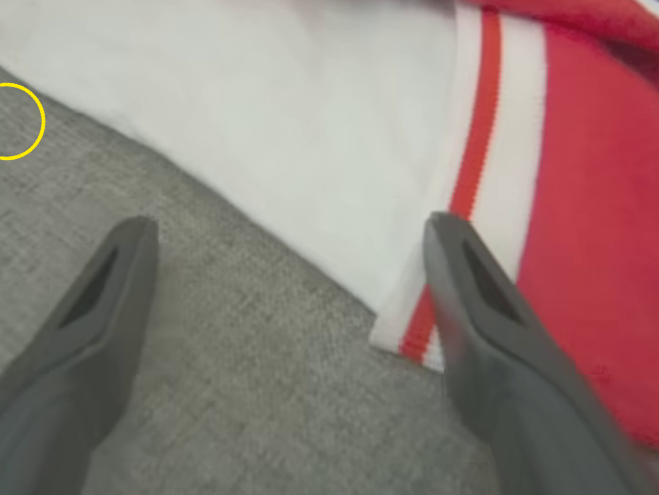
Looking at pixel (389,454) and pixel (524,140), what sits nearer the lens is pixel (389,454).
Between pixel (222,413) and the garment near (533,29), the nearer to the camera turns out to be pixel (222,413).
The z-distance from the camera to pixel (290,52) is 0.13 meters.
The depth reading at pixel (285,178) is 0.11 meters.
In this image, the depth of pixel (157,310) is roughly 0.10 meters.
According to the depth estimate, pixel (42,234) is 0.11 meters from the camera.
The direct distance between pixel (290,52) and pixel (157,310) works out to 0.06 meters.
